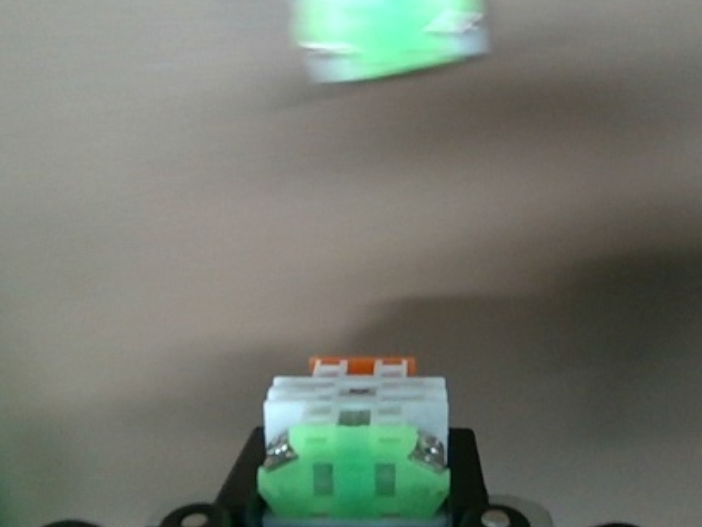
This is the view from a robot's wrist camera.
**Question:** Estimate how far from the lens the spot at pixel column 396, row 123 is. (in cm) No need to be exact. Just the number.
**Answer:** 18

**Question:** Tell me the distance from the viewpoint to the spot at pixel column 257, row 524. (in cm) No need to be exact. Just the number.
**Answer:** 13

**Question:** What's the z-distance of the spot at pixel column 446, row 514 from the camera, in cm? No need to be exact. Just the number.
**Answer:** 12

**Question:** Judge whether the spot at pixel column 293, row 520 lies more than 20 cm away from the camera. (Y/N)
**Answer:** N

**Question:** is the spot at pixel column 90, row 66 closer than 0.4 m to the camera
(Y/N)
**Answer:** Y

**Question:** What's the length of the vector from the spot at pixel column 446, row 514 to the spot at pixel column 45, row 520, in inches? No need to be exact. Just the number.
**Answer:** 7

